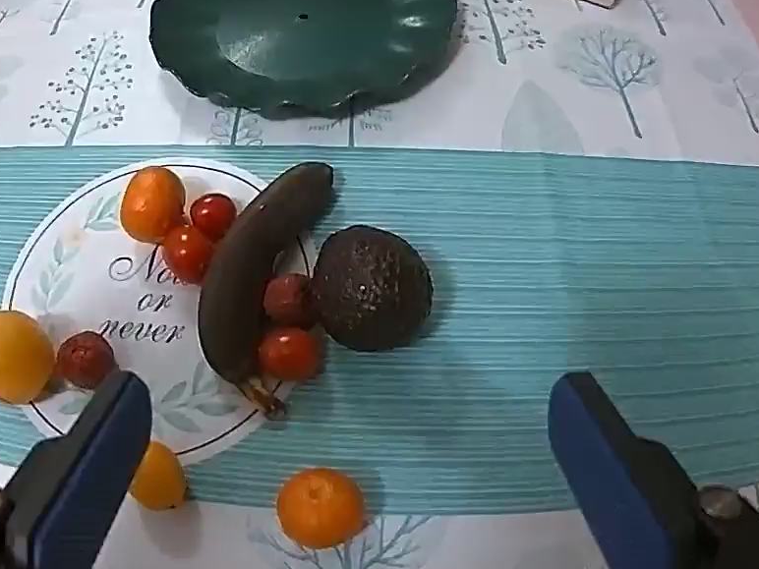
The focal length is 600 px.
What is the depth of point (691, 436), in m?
0.279
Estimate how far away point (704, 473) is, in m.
0.266
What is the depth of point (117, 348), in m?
0.319
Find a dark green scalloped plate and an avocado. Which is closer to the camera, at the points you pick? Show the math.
Dark green scalloped plate: pixel (311, 16), depth ≈ 46.2 cm
Avocado: pixel (372, 277), depth ≈ 28.5 cm
Comparison: 28.5 < 46.2
Closer: avocado
